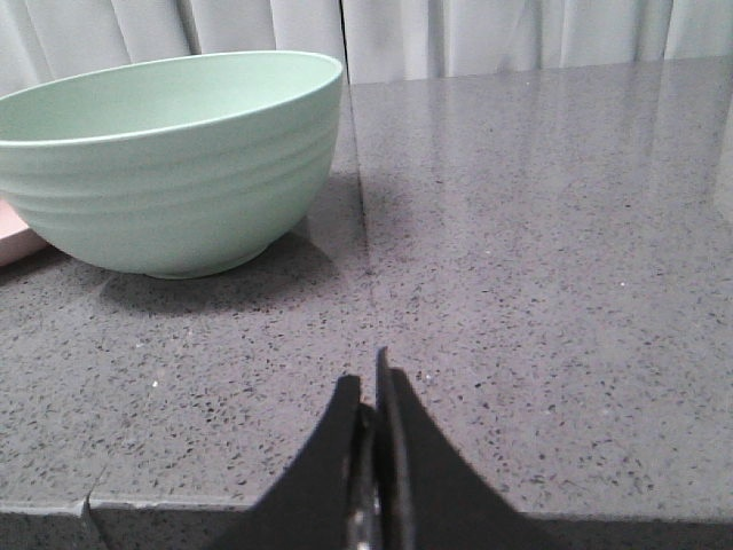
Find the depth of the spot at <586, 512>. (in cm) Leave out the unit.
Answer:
17.1
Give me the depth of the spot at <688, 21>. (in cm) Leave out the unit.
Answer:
65.8
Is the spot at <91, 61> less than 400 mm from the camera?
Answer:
no
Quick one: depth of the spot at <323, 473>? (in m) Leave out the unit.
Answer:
0.077
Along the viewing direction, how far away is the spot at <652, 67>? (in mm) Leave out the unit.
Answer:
663
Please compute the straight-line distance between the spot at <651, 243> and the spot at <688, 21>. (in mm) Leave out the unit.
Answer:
497
